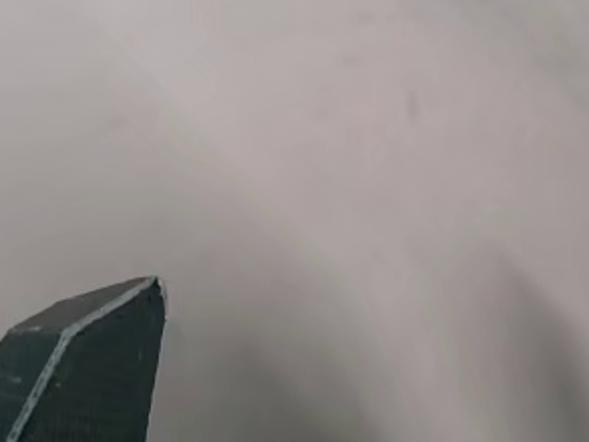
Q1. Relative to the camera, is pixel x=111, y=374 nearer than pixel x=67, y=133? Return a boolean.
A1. True

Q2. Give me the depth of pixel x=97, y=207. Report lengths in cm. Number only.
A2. 13.5

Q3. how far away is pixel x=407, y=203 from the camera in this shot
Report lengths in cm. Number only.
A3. 14.3

